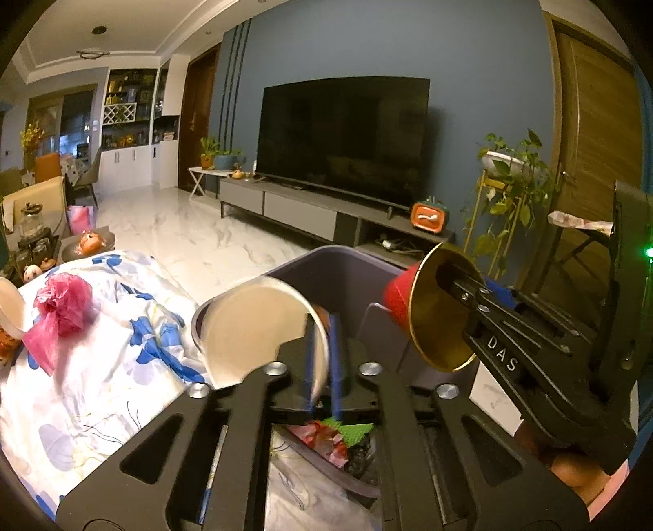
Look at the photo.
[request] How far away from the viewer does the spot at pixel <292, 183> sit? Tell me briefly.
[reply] Roughly 6.4 ft from the viewpoint.
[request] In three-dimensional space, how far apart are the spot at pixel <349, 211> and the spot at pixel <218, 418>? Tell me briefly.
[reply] Looks like 4.7 ft.
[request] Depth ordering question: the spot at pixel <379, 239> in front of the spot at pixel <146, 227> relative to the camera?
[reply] Yes.
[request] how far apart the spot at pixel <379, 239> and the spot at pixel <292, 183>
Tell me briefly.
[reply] Straight line: 2.9 ft.
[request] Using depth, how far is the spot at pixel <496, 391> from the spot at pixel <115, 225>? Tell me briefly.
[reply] About 10.6 ft.
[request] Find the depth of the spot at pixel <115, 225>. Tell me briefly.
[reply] 6.2 ft from the camera.
